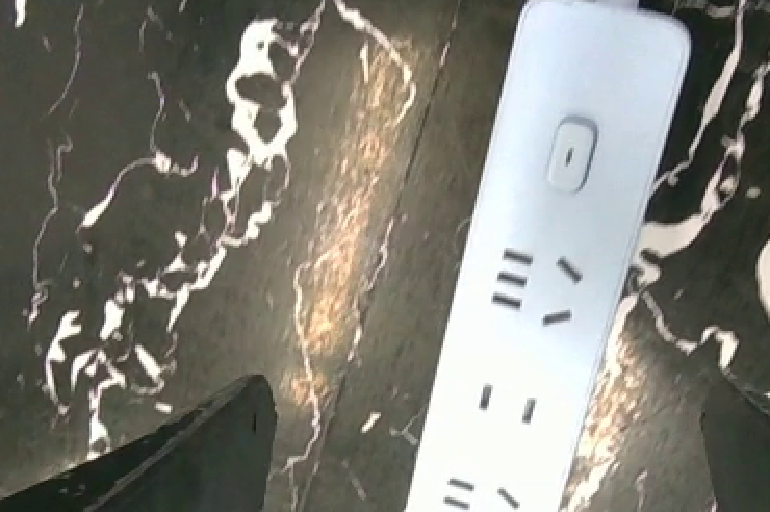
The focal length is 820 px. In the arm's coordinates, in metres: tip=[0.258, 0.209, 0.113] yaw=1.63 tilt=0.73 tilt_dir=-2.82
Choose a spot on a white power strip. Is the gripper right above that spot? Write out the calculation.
White power strip: at (598, 67)
Where the gripper would land: (552, 316)
Error right in the image: about 0.012 m
Error up in the image: about 0.064 m
Image right, in the arm's axes = (cos(yaw), sin(yaw)) = (cos(1.63), sin(1.63)) = (-0.059, 0.998)
Image up, in the arm's axes = (-sin(yaw), cos(yaw)) = (-0.998, -0.059)
Move = error right * image right + error up * image up = 0.012 * (-0.059, 0.998) + 0.064 * (-0.998, -0.059) = (-0.065, 0.008) m
New position = tip + move = (0.258, 0.209) + (-0.065, 0.008) = (0.193, 0.217) m
Length of the move = sqrt((-0.065)^2 + 0.008^2) = 0.065 m
Lined up (within 0.02 m)? 0.065 >= 0.02, so no
